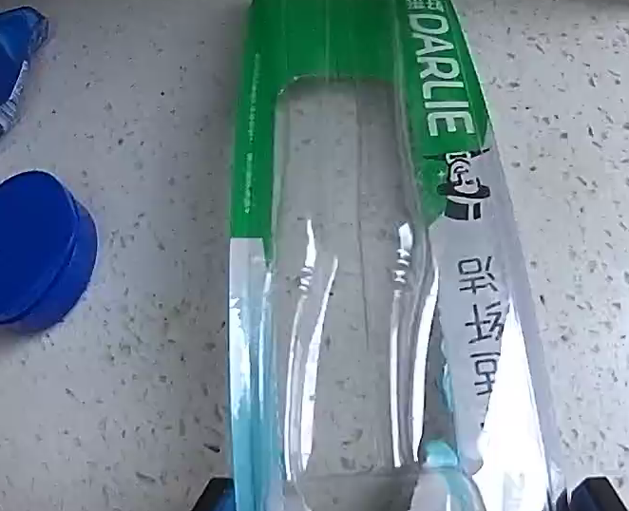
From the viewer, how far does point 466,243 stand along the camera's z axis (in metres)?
0.124

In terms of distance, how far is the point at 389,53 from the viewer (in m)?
0.152

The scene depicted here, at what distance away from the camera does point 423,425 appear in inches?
4.33

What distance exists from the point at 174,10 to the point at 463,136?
12.3 cm

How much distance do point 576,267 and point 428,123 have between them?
0.051 m

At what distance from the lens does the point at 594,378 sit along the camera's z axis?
0.119 meters

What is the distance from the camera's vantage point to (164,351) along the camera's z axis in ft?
0.469

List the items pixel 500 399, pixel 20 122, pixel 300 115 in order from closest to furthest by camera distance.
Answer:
1. pixel 500 399
2. pixel 300 115
3. pixel 20 122

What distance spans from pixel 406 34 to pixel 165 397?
11.5 cm

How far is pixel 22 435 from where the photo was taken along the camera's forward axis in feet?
0.470

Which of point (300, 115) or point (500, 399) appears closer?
point (500, 399)

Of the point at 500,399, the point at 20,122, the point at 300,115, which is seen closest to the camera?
the point at 500,399

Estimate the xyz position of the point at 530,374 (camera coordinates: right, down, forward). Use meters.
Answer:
(0.044, 0.024, 0.109)

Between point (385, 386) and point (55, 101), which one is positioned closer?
point (385, 386)

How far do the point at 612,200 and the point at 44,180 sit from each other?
15.4cm

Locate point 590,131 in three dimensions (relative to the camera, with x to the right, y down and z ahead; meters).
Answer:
(0.075, -0.037, 0.145)

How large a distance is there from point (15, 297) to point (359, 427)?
0.314ft

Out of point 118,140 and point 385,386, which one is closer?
point 385,386

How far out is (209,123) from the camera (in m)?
0.168

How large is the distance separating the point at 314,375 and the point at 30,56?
16.5 centimetres

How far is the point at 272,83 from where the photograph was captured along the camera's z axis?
0.485 ft

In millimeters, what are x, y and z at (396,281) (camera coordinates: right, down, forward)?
(18, 6, 126)

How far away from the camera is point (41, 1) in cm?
22.1
